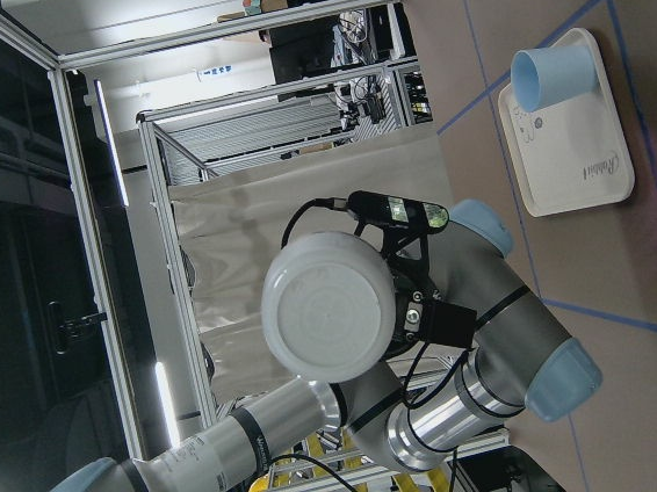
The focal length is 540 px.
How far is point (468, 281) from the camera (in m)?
0.54
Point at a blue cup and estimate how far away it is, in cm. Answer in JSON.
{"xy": [550, 74], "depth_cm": 62.4}
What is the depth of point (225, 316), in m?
1.95
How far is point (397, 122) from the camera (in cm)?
204.9
